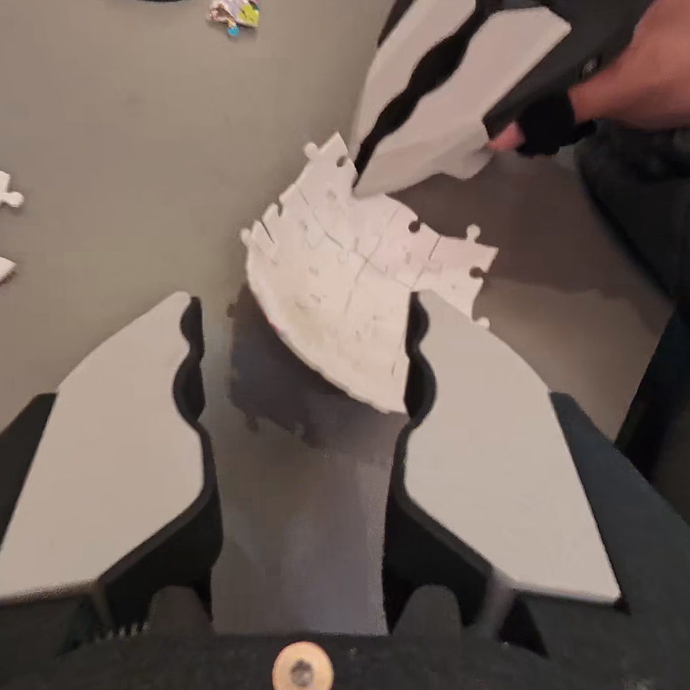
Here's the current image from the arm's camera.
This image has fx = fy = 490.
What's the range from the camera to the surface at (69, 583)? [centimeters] around 5.9cm
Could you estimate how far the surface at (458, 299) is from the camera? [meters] around 0.238m
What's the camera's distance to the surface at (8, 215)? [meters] around 0.173m
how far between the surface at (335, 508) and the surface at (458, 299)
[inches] around 4.4in
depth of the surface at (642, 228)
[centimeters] around 30.1cm
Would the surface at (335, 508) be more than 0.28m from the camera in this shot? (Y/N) N
